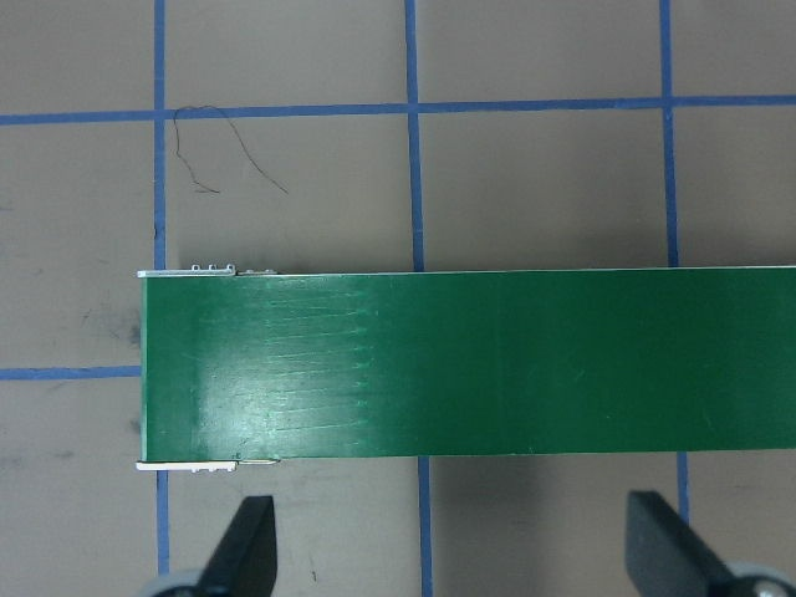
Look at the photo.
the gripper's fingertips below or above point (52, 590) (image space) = above
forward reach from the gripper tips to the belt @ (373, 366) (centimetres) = 31
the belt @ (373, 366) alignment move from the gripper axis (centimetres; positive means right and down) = (-4, 3)
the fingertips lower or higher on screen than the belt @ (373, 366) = lower
